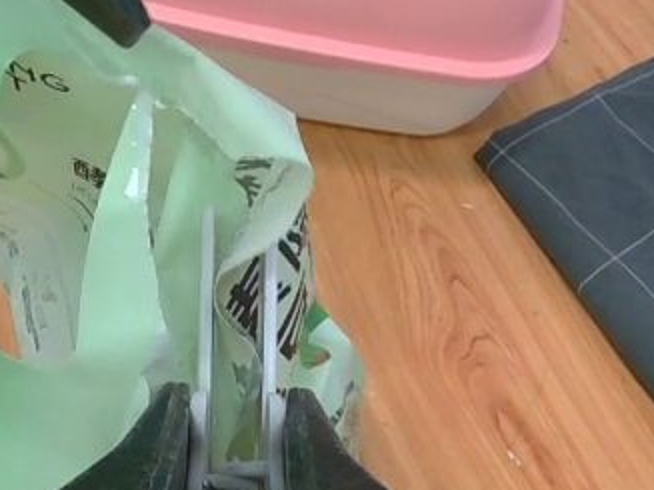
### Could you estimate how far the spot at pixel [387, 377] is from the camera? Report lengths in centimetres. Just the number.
41.8

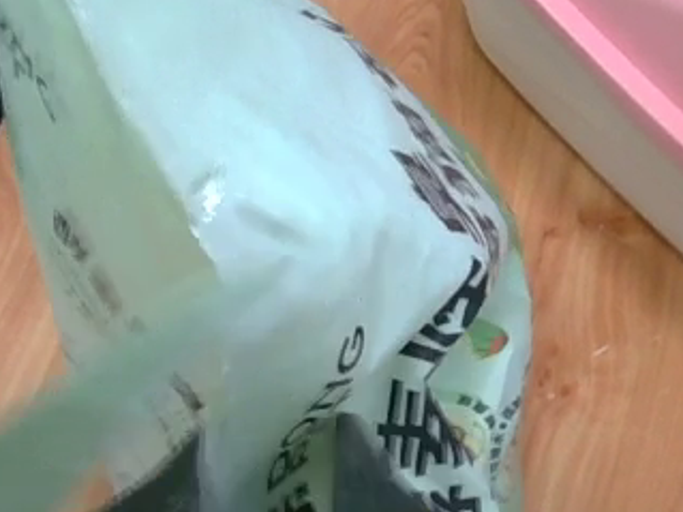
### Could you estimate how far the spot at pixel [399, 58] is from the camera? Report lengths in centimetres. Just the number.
42.9

